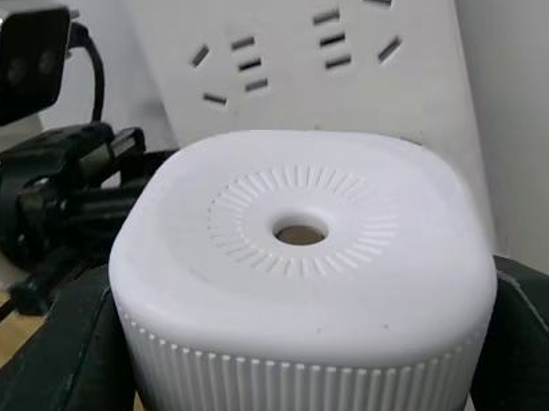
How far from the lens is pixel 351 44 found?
0.533 feet

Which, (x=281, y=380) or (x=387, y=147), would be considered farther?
(x=387, y=147)

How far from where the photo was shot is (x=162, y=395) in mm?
74

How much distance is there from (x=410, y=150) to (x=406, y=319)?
4.4cm

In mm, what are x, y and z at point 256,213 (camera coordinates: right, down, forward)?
(-3, 1, 87)

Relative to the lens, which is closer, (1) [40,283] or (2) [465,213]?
(2) [465,213]

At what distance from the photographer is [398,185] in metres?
0.09

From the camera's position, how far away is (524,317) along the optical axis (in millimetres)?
75

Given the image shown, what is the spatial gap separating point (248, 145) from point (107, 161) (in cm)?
12.1

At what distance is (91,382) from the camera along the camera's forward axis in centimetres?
6.7

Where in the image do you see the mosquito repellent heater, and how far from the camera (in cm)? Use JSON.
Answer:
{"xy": [305, 295], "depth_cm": 6.9}

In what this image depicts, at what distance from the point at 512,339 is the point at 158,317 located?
0.05 m

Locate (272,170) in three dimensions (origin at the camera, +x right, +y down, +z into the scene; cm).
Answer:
(0.0, -0.6, 9.7)

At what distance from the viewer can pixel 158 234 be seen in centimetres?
7.9

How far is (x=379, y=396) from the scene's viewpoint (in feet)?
0.22

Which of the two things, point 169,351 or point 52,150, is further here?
point 52,150

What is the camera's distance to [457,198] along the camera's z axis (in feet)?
0.29

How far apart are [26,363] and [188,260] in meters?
0.03
